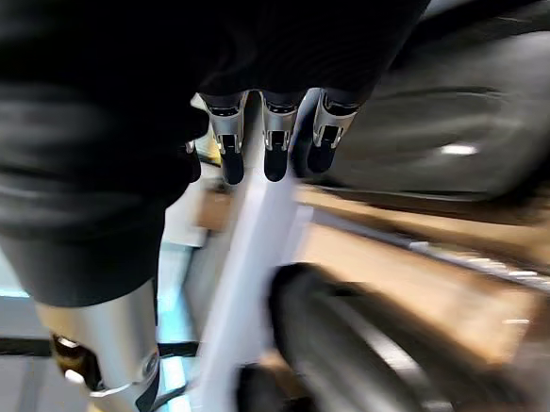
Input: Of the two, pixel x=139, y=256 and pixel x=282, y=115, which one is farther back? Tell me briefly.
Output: That would be pixel x=282, y=115.
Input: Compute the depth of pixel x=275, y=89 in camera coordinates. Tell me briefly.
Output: About 9.1 cm from the camera.
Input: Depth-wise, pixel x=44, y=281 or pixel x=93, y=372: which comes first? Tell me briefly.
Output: Pixel x=44, y=281 is the nearer one.
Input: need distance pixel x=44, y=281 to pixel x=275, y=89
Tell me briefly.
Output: ~8.1 cm
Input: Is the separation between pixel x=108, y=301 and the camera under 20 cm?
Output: Yes
